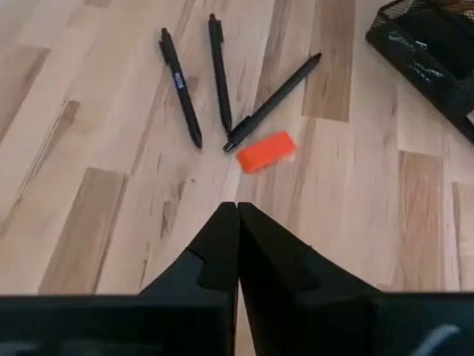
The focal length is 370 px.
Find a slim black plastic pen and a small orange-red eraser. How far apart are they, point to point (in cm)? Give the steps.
Slim black plastic pen: pixel (216, 26), depth ≈ 38.1 cm
Small orange-red eraser: pixel (273, 147), depth ≈ 31.8 cm
Gap across the image ≈ 13.5 cm
Depth gap = 38.1 − 31.8 = 6.3 cm
Total distance = √(gap across the image² + depth gap²) = √(13.5² + 6.3²) = 14.9 cm
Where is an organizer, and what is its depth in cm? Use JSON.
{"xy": [467, 34], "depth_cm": 33.3}
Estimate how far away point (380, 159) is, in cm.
31.6
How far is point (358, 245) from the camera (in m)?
0.283
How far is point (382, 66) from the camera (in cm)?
36.1
